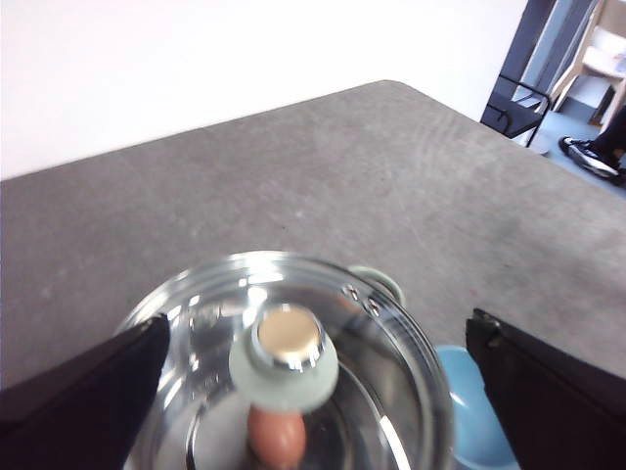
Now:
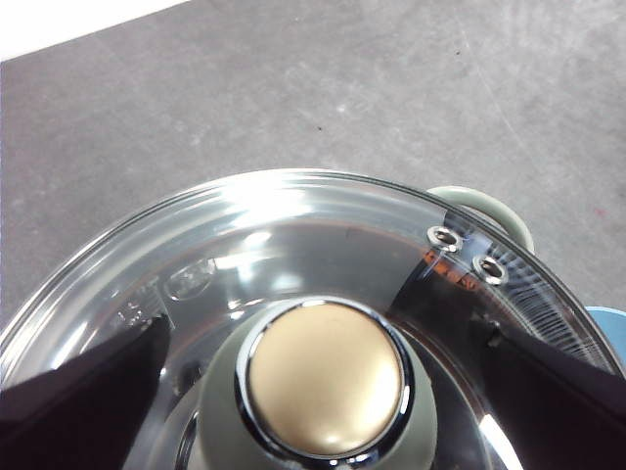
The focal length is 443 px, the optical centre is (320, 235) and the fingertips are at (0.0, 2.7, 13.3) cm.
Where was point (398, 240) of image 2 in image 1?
[329, 294]
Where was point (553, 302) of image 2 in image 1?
[408, 329]
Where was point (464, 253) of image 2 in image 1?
[360, 298]
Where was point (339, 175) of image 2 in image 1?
[296, 258]
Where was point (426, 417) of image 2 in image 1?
[331, 358]
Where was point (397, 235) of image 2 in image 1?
[328, 291]
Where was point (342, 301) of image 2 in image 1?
[299, 310]
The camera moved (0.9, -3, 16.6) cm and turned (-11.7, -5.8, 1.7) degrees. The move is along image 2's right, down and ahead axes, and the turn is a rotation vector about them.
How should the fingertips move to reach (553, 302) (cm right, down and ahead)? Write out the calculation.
In image 1: (408, 329)
Lens distortion: small
With the camera's turn undone = (408, 329) rotated by (11.7, 5.8, -1.7) degrees = (455, 235)
Disparity in x = 455 - 553 = -98 px
Pixels from centre = 455 - 320 = 135 px
Depth = (focal length * move right - pixels from centre * move ahead) / disparity = (443 * 0.9 - 135 * 16.6) / (-98) = (398.7 - 2241) / (-98) = -1842.3 / (-98) = 18.8 cm
Right of the camera = (x - centre x) * depth / focal length = (553 - 320) * 18.8 / 443 = 9.9 cm
Down from the camera = (y - centre y) * depth / focal length = (302 - 235) * 18.8 / 443 = 2.8 cm
From the fingertips = (right, down, depth) - fingertips = (9.9, 2.8, 18.8) - (0.0, 2.7, 13.3) = (9.9, 0.1, 5.5) cm
Would the fingertips close on that exact spot? no
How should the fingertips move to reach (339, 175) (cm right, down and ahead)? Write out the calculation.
In image 1: (296, 258)
Lens distortion: small
With the camera's turn undone = (296, 258) rotated by (11.7, 5.8, -1.7) degrees = (340, 167)
Disparity in y = 167 - 175 = -8 px, too small to triangulate
Estimated depth ≈ 22.7 cm
Right of the camera = (x - centre x) * depth / focal length = (339 - 320) * 22.7 / 443 = 1.0 cm
Down from the camera = (y - centre y) * depth / focal length = (175 - 235) * 22.7 / 443 = -3.1 cm
From the fingertips = (right, down, depth) - fingertips = (1.0, -3.1, 22.7) - (0.0, 2.7, 13.3) = (1.0, -5.8, 9.4) cm
Would the fingertips close on that exact spot? no
